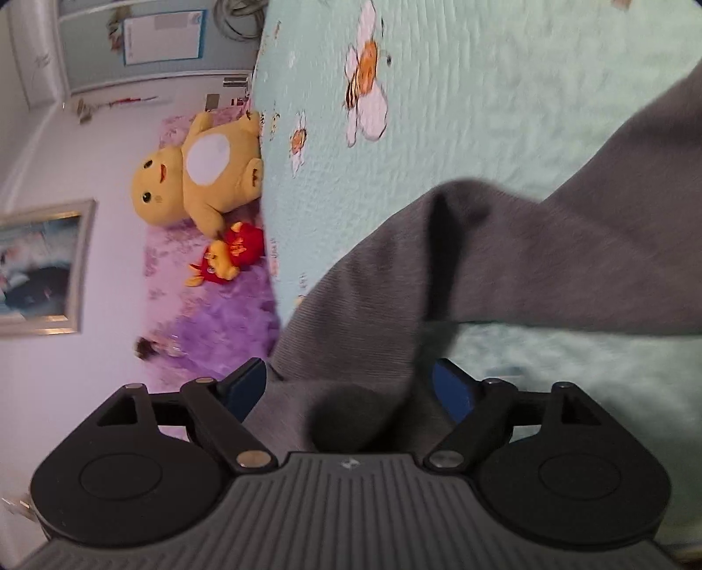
**Range to point (189, 75)?**
Approximately 6 feet.

**What's the 3D distance point (189, 75) to point (98, 239)?**
It's about 5 feet.

**What's the spatial distance between point (241, 170) and point (179, 112)?**
roughly 4 feet

